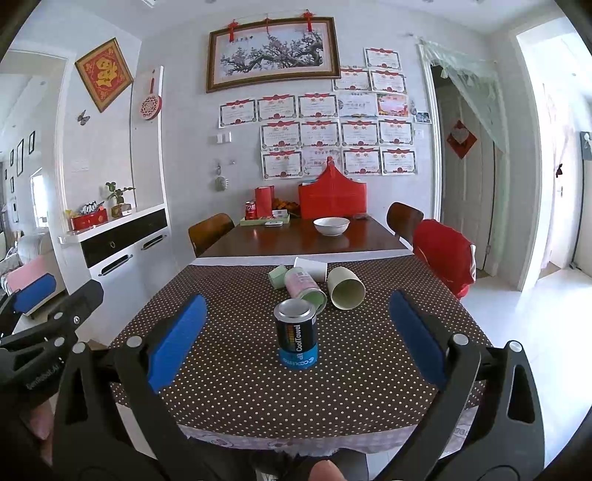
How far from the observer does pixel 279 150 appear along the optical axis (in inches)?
59.37

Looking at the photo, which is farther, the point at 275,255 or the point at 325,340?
the point at 275,255

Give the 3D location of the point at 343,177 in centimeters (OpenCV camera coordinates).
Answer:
(27.6, -31.2, 133.2)

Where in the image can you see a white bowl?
[331,226]

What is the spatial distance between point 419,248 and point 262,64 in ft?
5.129

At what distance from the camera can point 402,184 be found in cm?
152.2

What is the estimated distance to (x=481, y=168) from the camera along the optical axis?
67.05 inches

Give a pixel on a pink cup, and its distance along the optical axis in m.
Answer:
(305, 287), 0.481 m

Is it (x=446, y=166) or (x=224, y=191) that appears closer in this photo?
(x=224, y=191)

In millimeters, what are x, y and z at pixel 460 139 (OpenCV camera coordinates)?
(1773, -979, 1874)

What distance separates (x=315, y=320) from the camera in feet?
1.079

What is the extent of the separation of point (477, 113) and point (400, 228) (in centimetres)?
135.4

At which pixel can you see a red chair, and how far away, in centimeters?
(444, 255), 71.0 centimeters

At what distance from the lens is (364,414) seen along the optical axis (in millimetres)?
227

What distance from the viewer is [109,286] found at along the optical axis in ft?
3.138

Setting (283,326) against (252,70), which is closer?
(283,326)

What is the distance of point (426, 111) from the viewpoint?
135.5 centimetres

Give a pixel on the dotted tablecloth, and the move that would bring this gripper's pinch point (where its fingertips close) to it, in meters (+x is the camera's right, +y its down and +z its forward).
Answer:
(237, 385), offset (-0.098, 0.217, 0.168)

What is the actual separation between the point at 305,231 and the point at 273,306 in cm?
64.5

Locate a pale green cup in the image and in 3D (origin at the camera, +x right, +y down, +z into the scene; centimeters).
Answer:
(346,292), at (11.5, 14.9, 51.3)

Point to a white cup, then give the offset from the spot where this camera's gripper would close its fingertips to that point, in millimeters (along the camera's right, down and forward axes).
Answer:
(311, 267), offset (36, 66, 475)

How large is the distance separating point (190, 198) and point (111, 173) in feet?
2.392

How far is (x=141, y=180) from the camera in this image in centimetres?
157.2
